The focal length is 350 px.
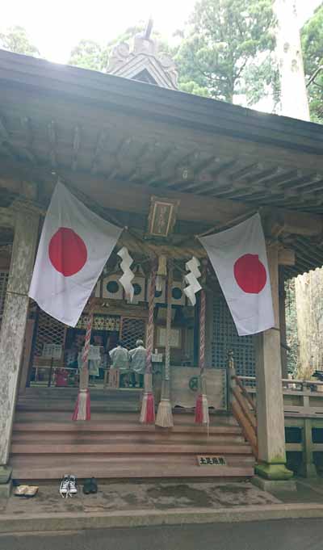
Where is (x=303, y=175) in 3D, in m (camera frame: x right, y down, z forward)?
(1.98, -1.39, 4.88)

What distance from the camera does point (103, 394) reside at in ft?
31.2

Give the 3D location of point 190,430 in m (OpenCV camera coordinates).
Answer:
(0.48, 2.62, 5.90)

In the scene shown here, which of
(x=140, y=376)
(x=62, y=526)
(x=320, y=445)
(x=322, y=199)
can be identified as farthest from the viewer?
(x=140, y=376)

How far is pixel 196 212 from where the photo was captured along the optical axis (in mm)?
5824

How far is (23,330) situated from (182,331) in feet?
22.6

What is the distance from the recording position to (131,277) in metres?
5.80

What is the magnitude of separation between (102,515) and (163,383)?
7.82 feet

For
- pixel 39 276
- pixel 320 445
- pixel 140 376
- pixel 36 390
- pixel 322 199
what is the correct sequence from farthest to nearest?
pixel 140 376 → pixel 36 390 → pixel 320 445 → pixel 322 199 → pixel 39 276

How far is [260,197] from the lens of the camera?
5723 mm

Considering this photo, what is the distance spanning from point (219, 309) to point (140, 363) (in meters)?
2.74

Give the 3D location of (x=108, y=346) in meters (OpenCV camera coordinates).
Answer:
(-2.07, 2.78, 13.69)

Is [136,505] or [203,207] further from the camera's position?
[203,207]

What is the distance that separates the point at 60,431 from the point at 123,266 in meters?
2.72

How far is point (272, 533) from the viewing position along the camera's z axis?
12.4 ft

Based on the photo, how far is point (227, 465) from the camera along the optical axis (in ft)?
18.0

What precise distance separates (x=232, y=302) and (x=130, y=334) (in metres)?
7.16

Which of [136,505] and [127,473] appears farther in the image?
[127,473]

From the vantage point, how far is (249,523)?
13.2 feet

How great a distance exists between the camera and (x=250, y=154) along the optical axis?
4578mm

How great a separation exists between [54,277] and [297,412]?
218 inches

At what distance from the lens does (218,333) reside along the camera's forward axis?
392 inches

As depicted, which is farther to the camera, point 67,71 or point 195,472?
point 195,472
